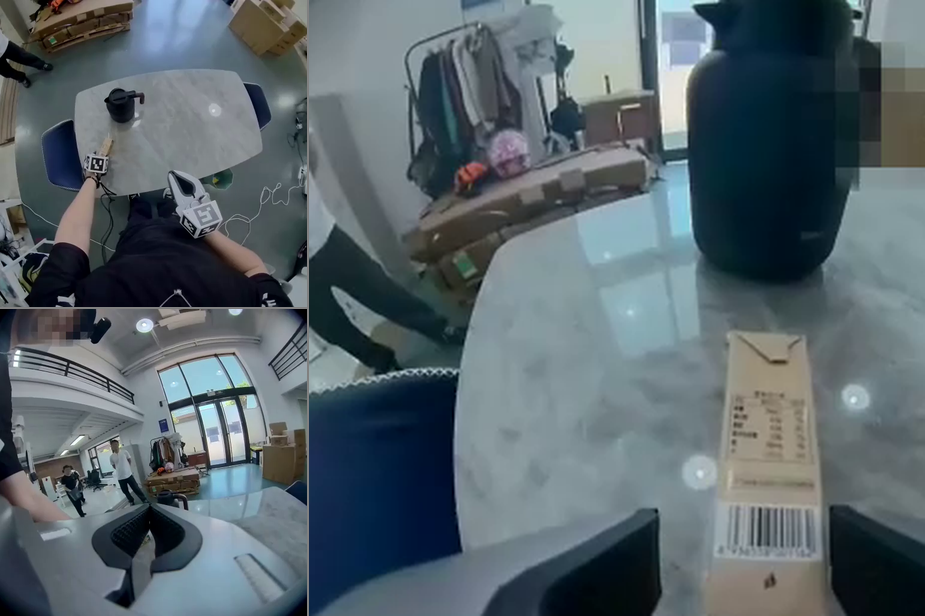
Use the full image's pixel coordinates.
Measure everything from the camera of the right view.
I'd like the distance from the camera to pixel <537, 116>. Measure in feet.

7.6 ft

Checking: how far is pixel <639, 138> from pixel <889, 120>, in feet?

6.3 ft

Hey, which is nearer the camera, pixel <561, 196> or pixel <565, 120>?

Pixel <561, 196>

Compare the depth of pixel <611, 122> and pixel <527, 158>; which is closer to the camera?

Pixel <527, 158>

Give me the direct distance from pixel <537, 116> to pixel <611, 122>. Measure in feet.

1.8 ft

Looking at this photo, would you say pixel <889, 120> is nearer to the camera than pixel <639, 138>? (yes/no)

Yes

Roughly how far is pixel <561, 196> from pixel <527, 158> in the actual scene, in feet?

1.4 ft

